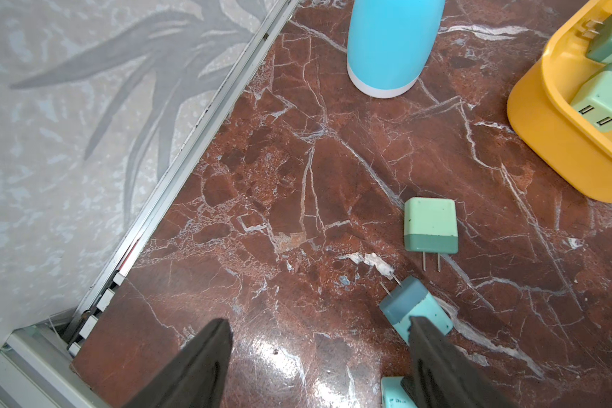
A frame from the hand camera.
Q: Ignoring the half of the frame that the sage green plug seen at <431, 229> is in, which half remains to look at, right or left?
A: left
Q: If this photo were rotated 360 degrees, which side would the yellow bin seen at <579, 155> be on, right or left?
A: right
